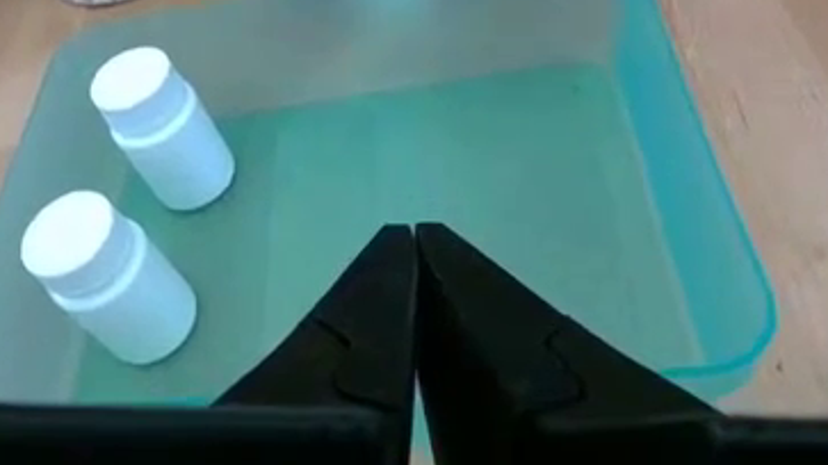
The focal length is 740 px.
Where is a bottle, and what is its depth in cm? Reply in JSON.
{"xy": [115, 283], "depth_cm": 26.0}
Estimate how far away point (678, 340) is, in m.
0.245
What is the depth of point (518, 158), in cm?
31.0
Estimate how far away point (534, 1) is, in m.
0.313
